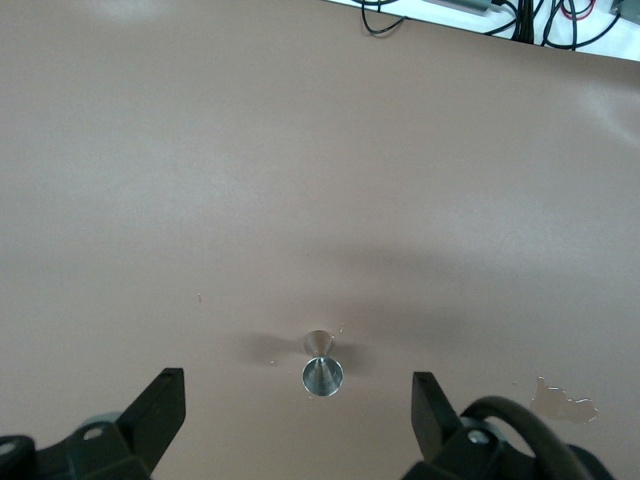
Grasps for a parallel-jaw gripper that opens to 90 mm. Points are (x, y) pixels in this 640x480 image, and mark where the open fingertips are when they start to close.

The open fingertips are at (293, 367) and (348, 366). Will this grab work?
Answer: Yes

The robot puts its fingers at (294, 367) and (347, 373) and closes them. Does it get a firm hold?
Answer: Yes

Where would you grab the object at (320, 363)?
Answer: [[293, 374], [348, 364]]

